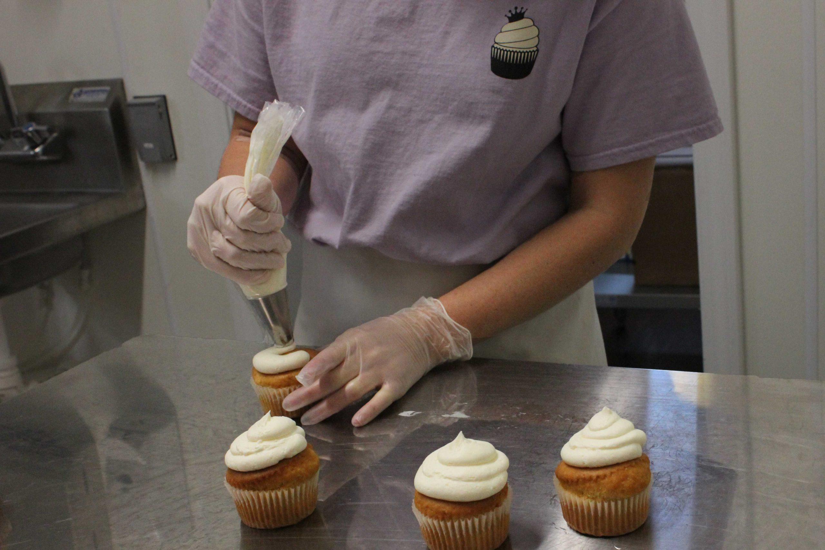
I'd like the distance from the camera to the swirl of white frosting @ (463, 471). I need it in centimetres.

Its depth is about 85.8 cm.

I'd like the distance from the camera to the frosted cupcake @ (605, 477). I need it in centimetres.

Its depth is about 85.1 cm.

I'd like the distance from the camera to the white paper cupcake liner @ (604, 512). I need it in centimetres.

Its depth is about 83.5 cm.

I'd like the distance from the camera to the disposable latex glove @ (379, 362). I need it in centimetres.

Its depth is about 103.9 cm.

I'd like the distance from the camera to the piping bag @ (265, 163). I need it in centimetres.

Its depth is about 99.5 cm.

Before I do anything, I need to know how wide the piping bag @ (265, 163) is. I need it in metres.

Looks like 0.060 m.

